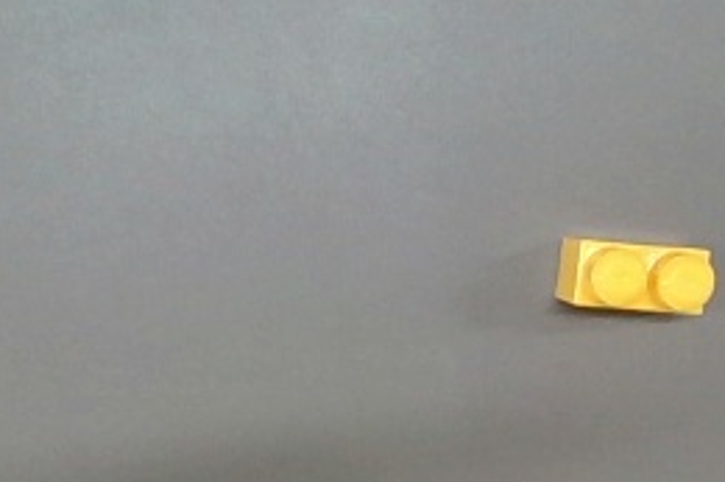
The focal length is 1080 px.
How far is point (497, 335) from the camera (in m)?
0.552
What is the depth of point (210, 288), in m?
0.546
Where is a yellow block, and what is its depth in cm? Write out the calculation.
Pixel: (606, 277)
Endpoints: (563, 271), (716, 283)
Apparent size = sqrt((716 - 563)**2 + (283 - 271)**2) = 153 px
Actual size ~ 6.9 cm
Depth = focal length * actual size / apparent size = 1080 * 6.9 / 153 = 48.7 cm
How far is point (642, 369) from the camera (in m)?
0.556
